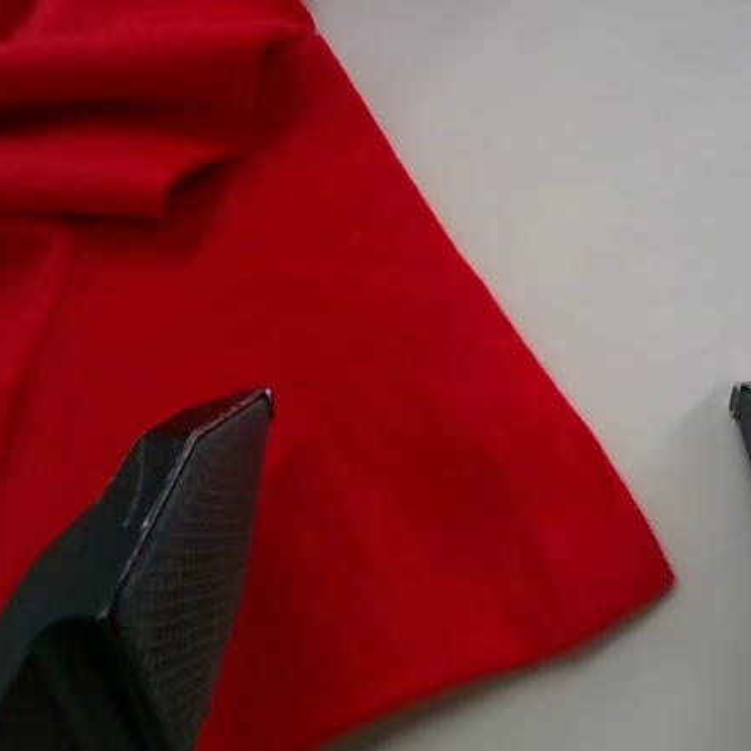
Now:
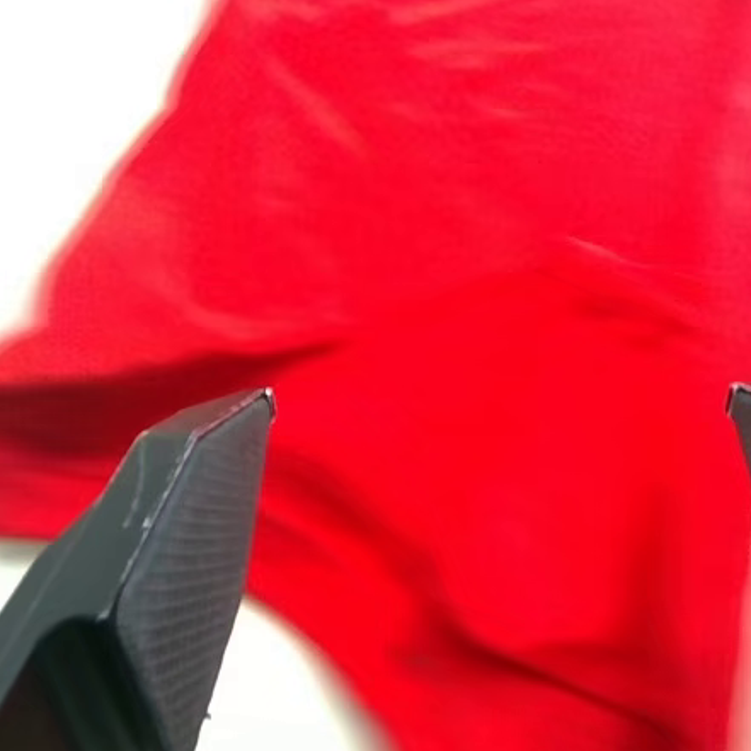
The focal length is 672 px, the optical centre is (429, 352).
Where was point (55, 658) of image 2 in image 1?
on the gripper
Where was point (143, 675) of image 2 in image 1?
on the gripper
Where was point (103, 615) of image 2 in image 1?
on the gripper
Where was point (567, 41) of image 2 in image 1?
out of view
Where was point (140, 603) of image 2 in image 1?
on the gripper
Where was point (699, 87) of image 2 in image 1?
out of view
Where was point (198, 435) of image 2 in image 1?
on the gripper
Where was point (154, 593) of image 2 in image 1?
on the gripper
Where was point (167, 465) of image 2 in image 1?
on the gripper
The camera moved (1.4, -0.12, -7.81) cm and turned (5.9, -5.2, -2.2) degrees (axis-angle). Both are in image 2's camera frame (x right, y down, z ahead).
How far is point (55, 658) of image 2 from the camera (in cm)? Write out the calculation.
In image 1: it moves with the camera, so can't triangulate
Estimated depth ≈ 5.5 cm
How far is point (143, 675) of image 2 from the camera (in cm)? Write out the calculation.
In image 1: it moves with the camera, so can't triangulate
Estimated depth ≈ 5.9 cm
